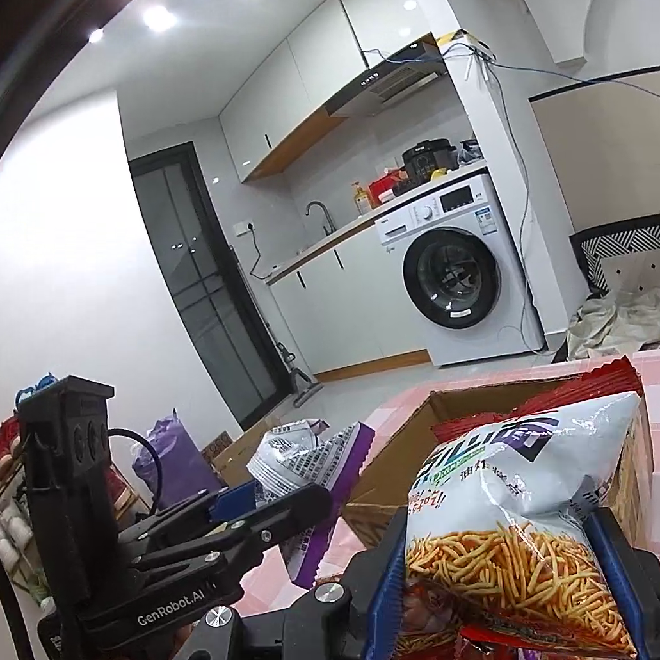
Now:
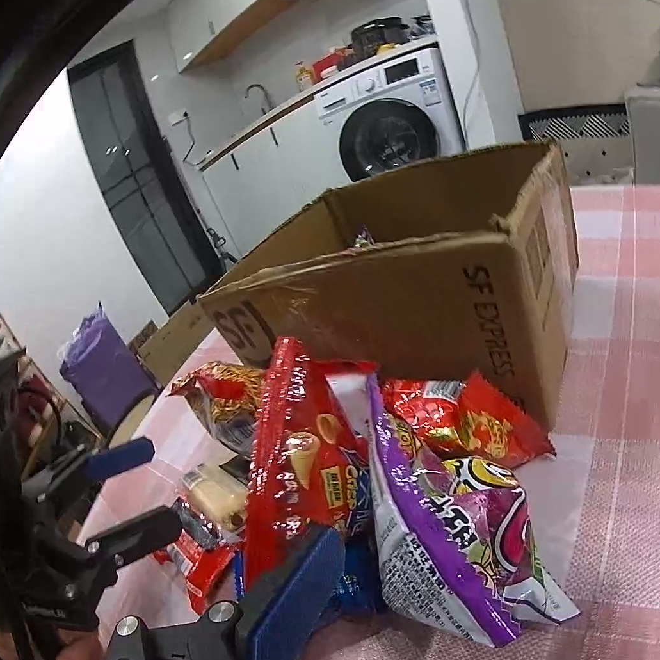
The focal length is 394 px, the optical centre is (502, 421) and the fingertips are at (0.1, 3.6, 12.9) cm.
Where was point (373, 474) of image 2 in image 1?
out of view
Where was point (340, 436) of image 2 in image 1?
[496, 658]
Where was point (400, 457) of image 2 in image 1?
out of view
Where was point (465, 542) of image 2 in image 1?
out of view
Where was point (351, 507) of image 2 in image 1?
out of view
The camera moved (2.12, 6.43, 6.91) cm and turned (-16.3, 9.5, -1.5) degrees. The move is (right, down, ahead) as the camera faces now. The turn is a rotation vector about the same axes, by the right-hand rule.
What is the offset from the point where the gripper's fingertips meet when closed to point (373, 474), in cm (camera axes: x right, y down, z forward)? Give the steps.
Match in image 1: out of view, so can't triangulate
Depth by eye ≈ 11.8 cm
Right of the camera ≈ -4.1 cm
Down from the camera ≈ 1.7 cm
From the fingertips = (right, down, depth) - fingertips = (-4.1, 1.7, 11.8) - (0.1, 3.6, 12.9) = (-4.2, -1.9, -1.1) cm
If I closed now, would that point be between the fingertips? no
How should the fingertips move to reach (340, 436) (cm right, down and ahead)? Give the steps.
Match in image 1: (496, 658)
Lens distortion: too large to triangulate
Depth by eye ≈ 14.2 cm
Right of the camera ≈ -6.2 cm
Down from the camera ≈ 0.6 cm
From the fingertips = (right, down, depth) - fingertips = (-6.2, 0.6, 14.2) - (0.1, 3.6, 12.9) = (-6.3, -3.0, 1.3) cm
If I closed now, would that point be between the fingertips? no
